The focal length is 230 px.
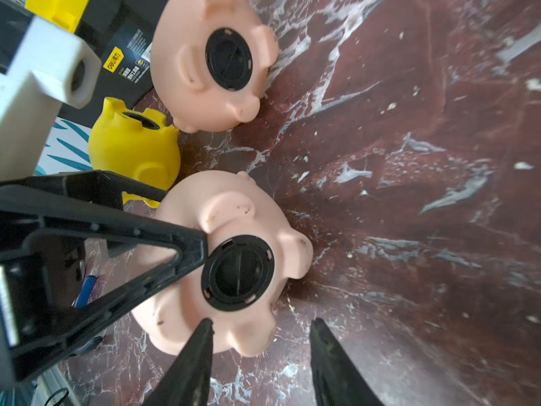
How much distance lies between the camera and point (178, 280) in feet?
0.361

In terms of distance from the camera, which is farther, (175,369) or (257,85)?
(257,85)

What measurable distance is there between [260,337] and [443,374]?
97mm

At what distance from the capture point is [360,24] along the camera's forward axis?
0.625 feet

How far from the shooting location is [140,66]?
0.377 meters

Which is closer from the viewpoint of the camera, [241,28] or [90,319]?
[90,319]

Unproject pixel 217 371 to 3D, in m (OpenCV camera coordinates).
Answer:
(-0.049, 0.145, 0.210)

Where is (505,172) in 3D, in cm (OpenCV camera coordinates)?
(12.2, -1.5, 12.5)

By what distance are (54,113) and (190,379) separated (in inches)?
6.15

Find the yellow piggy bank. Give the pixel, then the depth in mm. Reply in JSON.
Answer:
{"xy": [137, 151], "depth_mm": 248}

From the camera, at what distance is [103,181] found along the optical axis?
173 millimetres

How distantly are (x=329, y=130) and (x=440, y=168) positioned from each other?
0.081 m

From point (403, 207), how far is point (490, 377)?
85 millimetres

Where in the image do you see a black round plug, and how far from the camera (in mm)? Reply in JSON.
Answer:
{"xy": [237, 273], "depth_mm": 130}

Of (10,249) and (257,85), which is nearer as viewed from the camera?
(10,249)

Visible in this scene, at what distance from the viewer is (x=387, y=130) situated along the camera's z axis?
6.41 inches

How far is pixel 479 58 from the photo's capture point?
0.140 meters

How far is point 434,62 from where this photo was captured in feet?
0.504

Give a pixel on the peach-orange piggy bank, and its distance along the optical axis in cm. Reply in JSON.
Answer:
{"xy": [214, 66], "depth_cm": 17.9}

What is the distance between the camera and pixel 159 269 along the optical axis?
0.104 m
